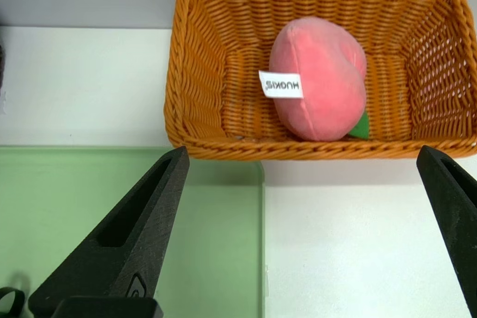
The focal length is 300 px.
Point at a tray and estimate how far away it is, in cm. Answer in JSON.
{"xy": [70, 184], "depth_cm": 33.0}
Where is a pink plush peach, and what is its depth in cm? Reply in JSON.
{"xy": [320, 78], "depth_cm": 24.7}
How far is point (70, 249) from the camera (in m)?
0.312
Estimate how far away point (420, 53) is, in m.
0.348
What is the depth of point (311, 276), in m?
0.315
